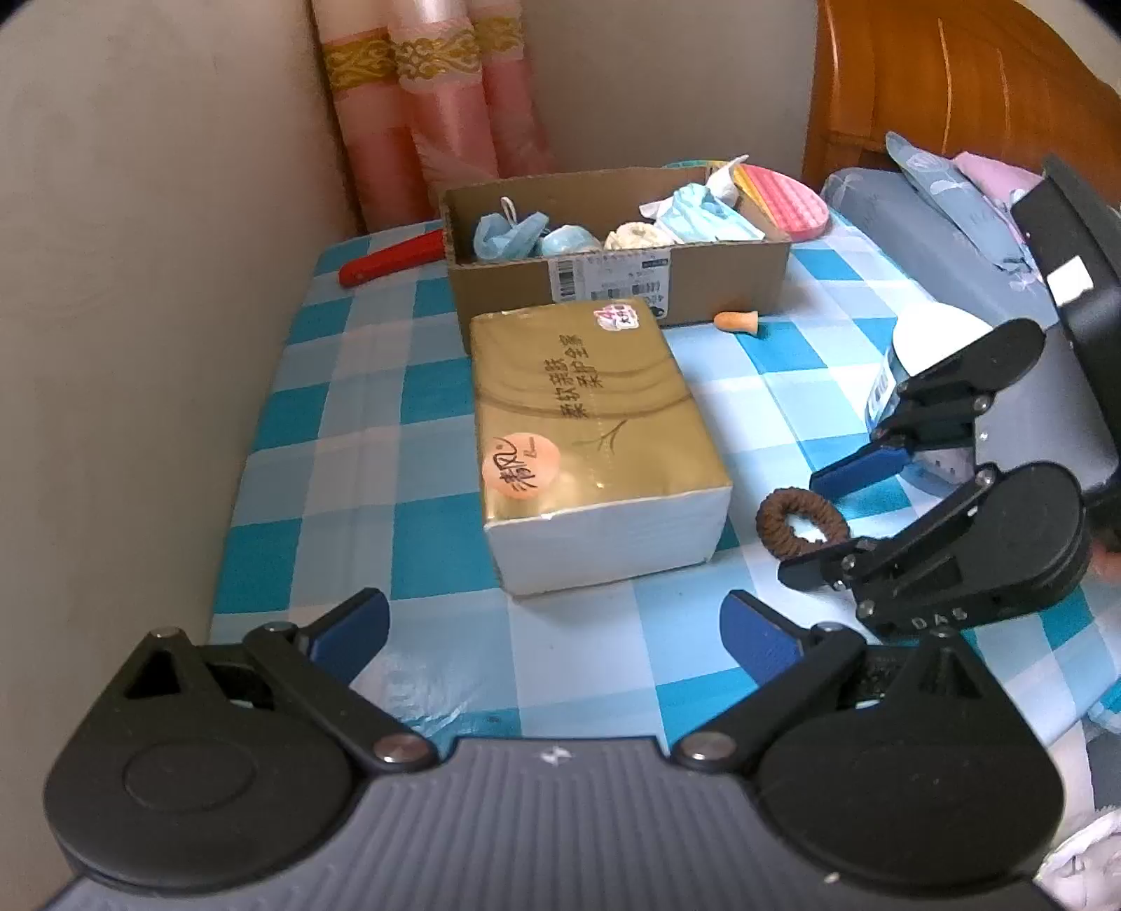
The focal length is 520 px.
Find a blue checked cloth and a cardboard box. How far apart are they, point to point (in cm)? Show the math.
Blue checked cloth: pixel (359, 485), depth: about 27.6 cm
Cardboard box: pixel (601, 469), depth: about 19.4 cm
Offset across the image: about 12.6 cm
Depth offset = 27.6 - 19.4 = 8.2 cm
Straight-line distance = sqrt(offset across the image^2 + depth offset^2) = sqrt(12.6^2 + 8.2^2) = 15.0 cm
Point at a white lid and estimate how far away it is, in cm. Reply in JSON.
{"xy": [932, 330], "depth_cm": 22.6}
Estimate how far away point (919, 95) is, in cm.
73.4
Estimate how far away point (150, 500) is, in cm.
19.7
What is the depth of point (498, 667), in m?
0.21
